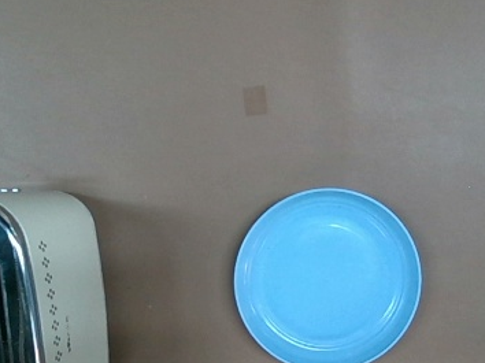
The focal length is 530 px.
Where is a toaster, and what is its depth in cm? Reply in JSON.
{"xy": [0, 262], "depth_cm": 39.4}
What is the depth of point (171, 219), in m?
0.574
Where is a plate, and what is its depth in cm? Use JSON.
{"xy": [326, 271], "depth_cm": 57.9}
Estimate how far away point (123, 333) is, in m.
0.587
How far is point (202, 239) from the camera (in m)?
0.577
